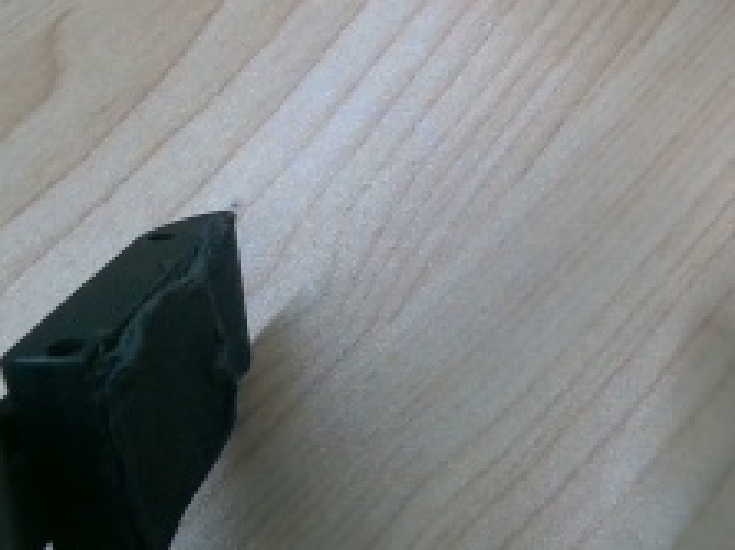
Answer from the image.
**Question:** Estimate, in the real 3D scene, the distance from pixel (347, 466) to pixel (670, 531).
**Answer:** 43 millimetres

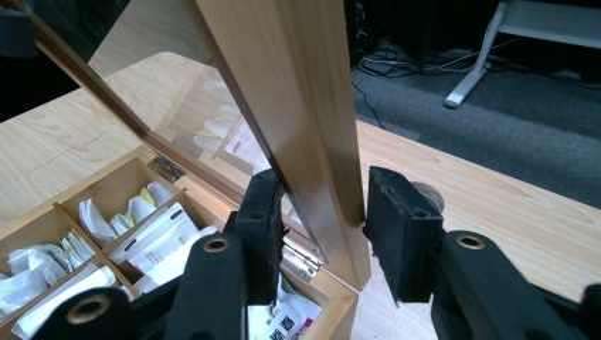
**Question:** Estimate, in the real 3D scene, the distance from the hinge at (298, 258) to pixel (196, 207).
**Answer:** 95 millimetres

